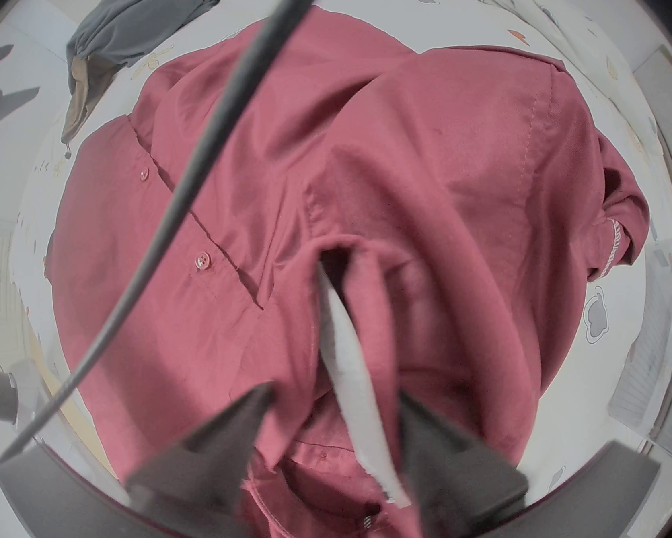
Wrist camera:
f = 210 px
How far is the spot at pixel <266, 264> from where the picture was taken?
It's about 4.4 inches away.
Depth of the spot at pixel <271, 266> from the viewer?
Depth: 4.4 inches.
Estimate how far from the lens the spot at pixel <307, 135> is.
Its depth is about 4.4 inches.
